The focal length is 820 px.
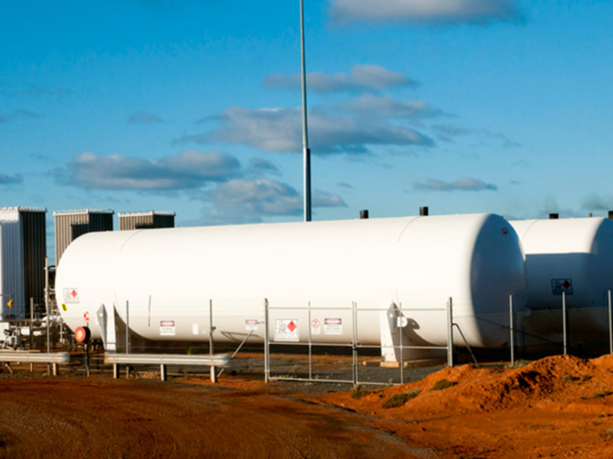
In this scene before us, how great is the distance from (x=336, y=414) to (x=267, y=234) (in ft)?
36.1

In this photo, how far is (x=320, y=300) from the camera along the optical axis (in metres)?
25.5

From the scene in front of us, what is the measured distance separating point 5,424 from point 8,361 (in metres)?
11.6

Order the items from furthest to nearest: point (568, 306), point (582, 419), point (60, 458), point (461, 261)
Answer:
1. point (568, 306)
2. point (461, 261)
3. point (582, 419)
4. point (60, 458)

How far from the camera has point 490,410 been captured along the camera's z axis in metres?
16.9

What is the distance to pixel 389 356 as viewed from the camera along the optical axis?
2487cm

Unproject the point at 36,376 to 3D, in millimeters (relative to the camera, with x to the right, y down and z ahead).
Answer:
(-8421, 4593, 25197)

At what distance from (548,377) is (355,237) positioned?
8.62m

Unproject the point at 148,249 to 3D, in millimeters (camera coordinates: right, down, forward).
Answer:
(-5668, 715, 29077)

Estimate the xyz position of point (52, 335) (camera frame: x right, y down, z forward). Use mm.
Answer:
(-12032, 5043, 38235)

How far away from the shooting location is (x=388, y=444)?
13973 millimetres

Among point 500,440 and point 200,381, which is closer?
point 500,440

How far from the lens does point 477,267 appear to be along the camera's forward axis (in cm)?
2364

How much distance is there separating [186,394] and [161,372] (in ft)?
12.3

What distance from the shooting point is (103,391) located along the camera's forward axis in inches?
836

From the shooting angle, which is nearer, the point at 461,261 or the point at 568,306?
the point at 461,261

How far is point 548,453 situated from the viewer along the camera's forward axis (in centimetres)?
1288

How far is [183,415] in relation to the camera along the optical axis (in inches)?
674

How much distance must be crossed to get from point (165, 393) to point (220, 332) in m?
6.80

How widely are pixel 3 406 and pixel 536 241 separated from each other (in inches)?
758

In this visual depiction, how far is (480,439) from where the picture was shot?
47.2 feet

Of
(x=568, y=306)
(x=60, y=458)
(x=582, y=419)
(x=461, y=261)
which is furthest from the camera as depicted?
(x=568, y=306)

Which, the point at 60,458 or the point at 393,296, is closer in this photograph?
the point at 60,458
